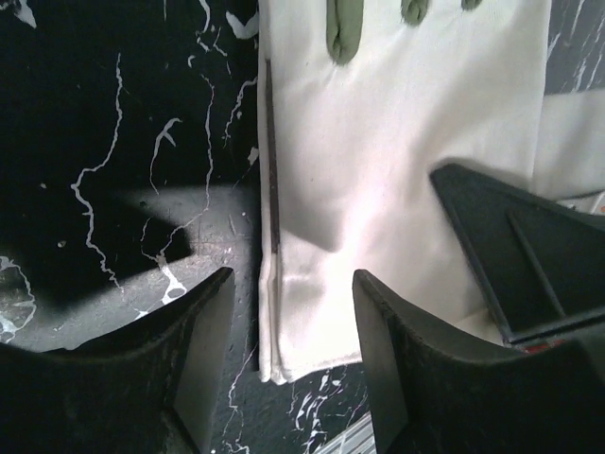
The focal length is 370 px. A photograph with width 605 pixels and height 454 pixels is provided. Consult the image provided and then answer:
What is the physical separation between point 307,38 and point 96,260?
0.109 meters

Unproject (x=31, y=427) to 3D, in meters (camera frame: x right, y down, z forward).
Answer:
(-0.030, 0.022, 0.041)

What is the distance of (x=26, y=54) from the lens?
0.311 ft

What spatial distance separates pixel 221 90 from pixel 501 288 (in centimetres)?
14.2

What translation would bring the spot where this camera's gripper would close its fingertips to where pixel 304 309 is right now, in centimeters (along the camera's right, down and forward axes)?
(0.6, 2.3, 4.6)

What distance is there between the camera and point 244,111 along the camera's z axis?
0.473 ft

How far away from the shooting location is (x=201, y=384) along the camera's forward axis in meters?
0.098

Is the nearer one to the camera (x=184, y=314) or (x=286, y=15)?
(x=184, y=314)

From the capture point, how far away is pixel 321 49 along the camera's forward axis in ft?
0.451

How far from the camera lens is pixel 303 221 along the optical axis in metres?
0.169

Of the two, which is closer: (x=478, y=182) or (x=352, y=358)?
(x=478, y=182)

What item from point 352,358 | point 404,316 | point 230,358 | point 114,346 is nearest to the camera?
point 114,346

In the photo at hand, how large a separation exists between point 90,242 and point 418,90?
14.1 centimetres

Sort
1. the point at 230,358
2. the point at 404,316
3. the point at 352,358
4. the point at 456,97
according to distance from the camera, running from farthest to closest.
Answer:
1. the point at 352,358
2. the point at 230,358
3. the point at 456,97
4. the point at 404,316

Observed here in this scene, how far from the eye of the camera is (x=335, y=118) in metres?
0.152

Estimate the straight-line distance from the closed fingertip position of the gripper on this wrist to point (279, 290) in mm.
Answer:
41

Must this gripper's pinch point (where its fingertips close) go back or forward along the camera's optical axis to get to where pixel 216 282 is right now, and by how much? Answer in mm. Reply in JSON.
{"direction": "back", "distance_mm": 26}

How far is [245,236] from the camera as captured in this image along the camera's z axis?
0.556 feet

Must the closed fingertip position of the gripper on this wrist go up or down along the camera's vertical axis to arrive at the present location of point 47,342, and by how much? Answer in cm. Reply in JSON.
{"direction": "down", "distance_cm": 2.0}

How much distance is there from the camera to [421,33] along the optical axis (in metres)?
0.147

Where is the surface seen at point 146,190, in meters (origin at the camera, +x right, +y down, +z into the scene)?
(-0.052, -0.014, 0.130)

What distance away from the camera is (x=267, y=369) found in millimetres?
215

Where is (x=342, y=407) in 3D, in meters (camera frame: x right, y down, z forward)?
(0.041, 0.153, 0.319)

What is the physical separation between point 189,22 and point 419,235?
0.137 m

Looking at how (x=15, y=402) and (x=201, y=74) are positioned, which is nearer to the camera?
(x=15, y=402)

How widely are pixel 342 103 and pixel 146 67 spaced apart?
0.075m

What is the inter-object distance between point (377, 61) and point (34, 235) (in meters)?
0.136
